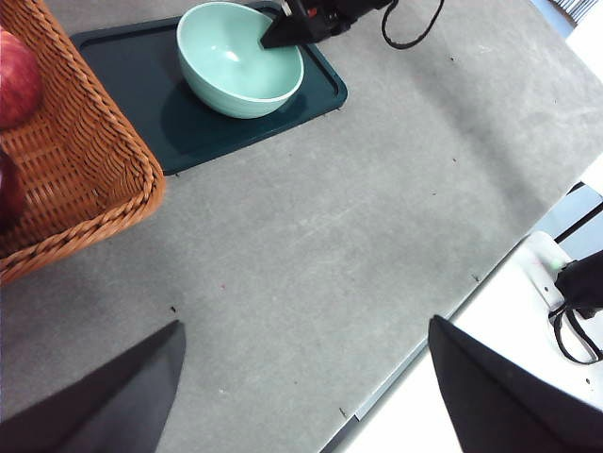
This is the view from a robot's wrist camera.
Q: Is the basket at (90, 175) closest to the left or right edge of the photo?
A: left
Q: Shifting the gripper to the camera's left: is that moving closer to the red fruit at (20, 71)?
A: yes
